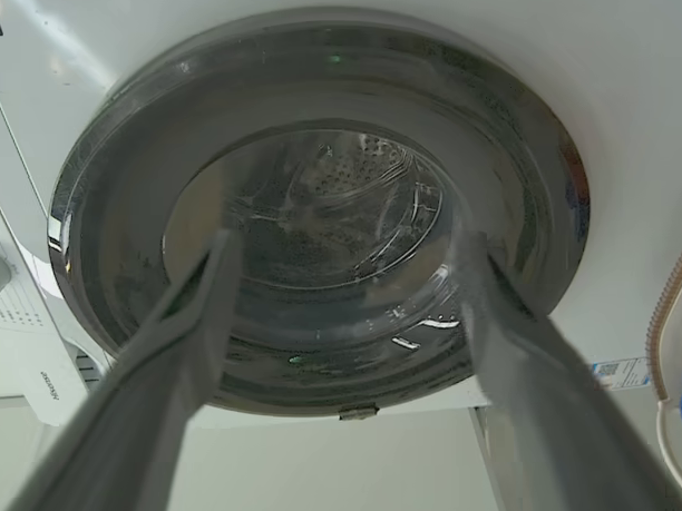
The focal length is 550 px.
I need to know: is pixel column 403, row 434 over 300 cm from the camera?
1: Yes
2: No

2

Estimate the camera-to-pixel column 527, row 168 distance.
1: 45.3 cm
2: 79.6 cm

1

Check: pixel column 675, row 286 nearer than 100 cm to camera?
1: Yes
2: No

1

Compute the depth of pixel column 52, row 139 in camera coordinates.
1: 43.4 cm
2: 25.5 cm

1

